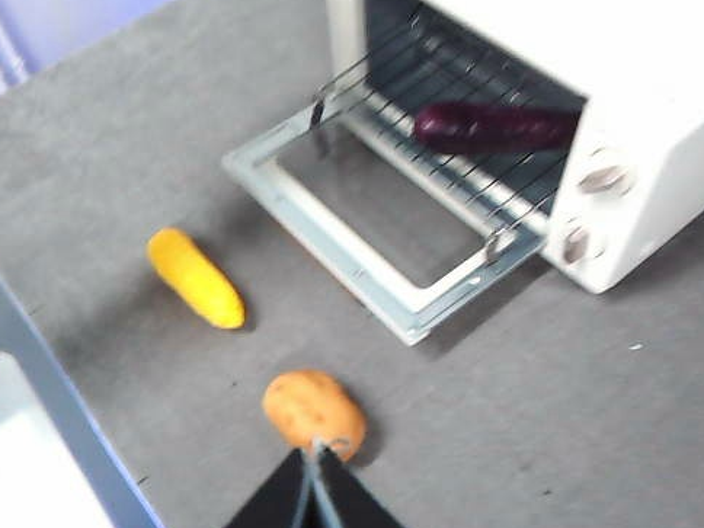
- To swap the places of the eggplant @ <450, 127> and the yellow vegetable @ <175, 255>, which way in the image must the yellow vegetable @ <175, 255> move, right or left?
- right
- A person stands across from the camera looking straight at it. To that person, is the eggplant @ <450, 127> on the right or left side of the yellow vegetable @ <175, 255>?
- left
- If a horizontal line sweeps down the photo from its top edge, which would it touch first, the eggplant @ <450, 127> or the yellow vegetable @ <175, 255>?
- the eggplant
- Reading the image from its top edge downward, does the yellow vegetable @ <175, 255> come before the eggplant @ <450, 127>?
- no
